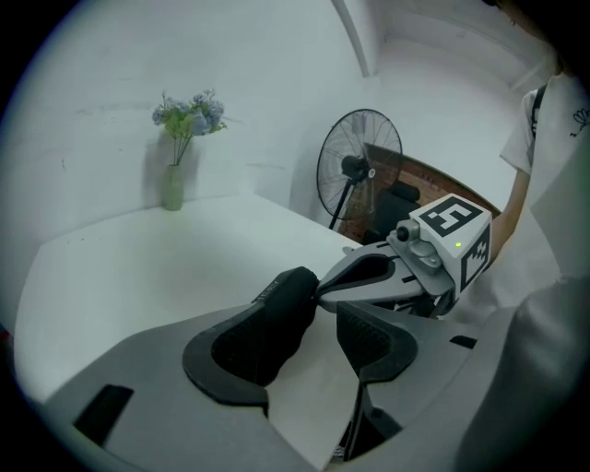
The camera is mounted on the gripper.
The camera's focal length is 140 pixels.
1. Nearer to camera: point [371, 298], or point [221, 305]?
point [371, 298]
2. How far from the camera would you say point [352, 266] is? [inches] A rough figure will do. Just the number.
6
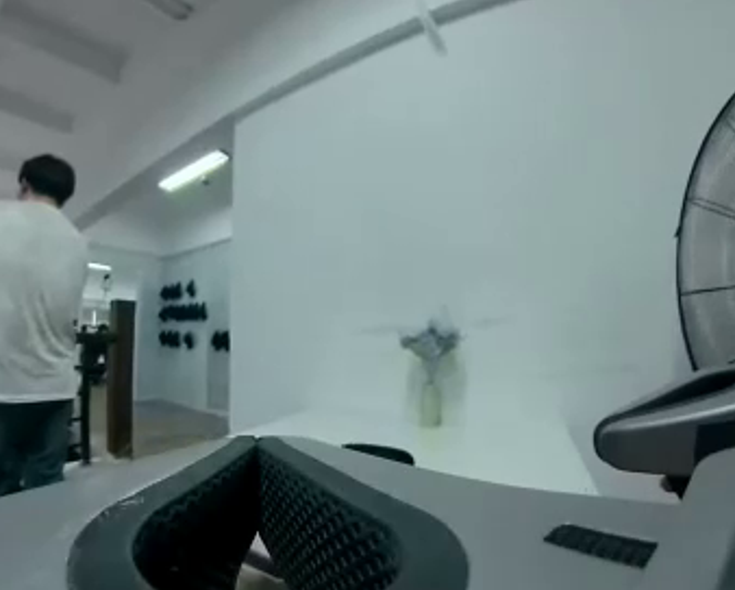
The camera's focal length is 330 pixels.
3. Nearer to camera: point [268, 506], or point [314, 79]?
point [268, 506]
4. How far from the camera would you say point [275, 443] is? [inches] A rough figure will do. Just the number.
4
